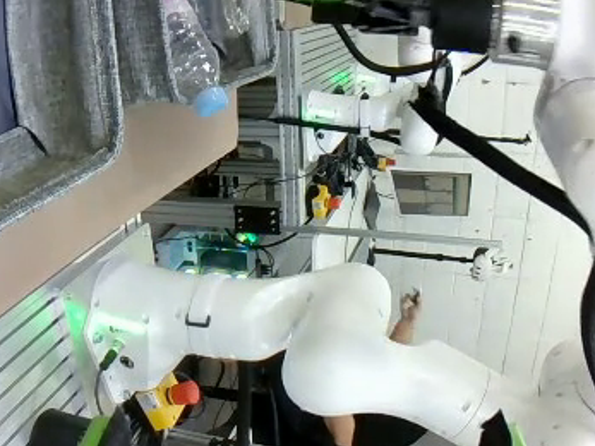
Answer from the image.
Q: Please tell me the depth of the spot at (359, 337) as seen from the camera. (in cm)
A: 70 centimetres.
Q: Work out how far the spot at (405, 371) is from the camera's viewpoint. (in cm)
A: 68 centimetres.
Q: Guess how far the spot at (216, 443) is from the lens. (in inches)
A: 42 inches.
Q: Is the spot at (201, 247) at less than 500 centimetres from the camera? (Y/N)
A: Y.
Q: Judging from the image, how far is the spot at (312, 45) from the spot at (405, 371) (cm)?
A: 150 centimetres.
